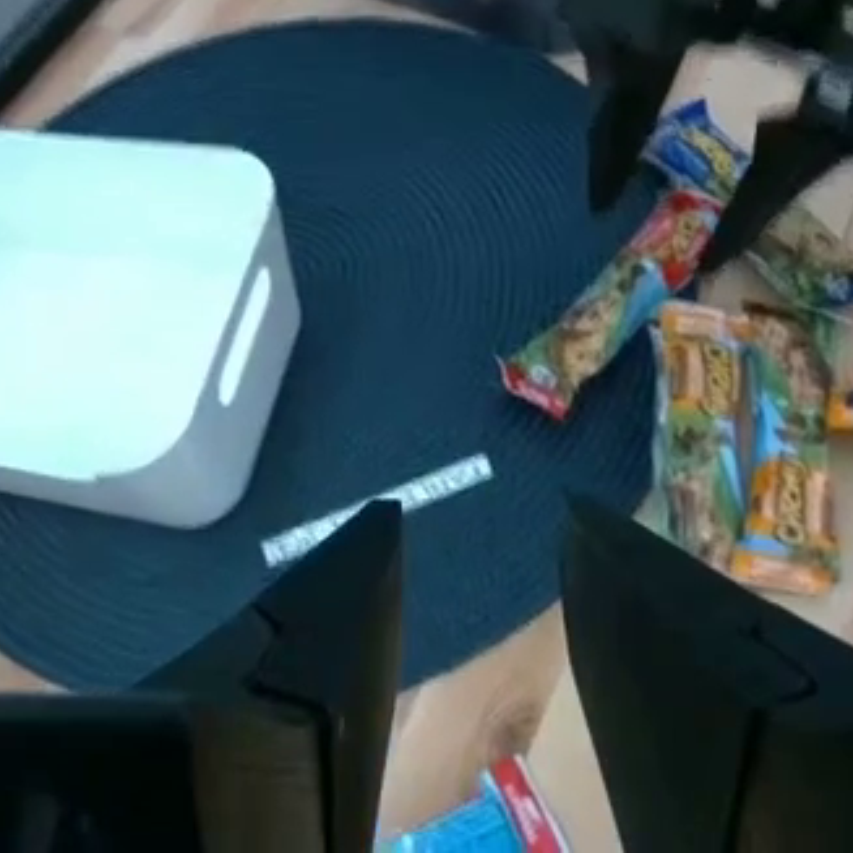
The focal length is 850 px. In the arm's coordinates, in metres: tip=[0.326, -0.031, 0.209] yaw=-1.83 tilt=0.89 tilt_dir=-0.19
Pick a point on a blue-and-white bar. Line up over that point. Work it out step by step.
Blue-and-white bar: pixel (481, 812)
Where the gripper would land: (490, 760)
Offset right in the image ≈ -0.004 m
Offset up in the image ≈ -0.018 m
Image right, in the arm's axes = (cos(yaw), sin(yaw)) = (cos(-1.83), sin(-1.83)) = (-0.256, -0.967)
Image up, in the arm's axes = (-sin(yaw), cos(yaw)) = (0.967, -0.256)
Move = offset right * image right + offset up * image up = -0.004 * (-0.256, -0.967) + (-0.018) * (0.967, -0.256) = (-0.016, 0.008) m
New position = tip + move = (0.326, -0.031) + (-0.016, 0.008) = (0.310, -0.023) m
Length of the move = sqrt((-0.016)^2 + 0.008^2) = 0.018 m
Lined up already (within 0.02 m)? 0.018 < 0.02, so yes
